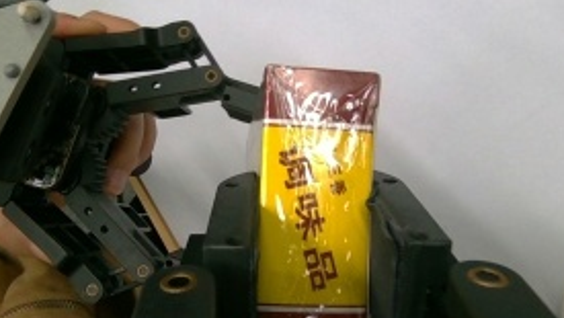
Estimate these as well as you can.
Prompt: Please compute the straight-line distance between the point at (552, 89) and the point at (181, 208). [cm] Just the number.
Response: 27.1

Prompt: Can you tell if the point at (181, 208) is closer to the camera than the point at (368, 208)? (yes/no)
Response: No.

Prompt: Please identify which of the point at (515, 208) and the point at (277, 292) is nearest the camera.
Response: point at (277, 292)

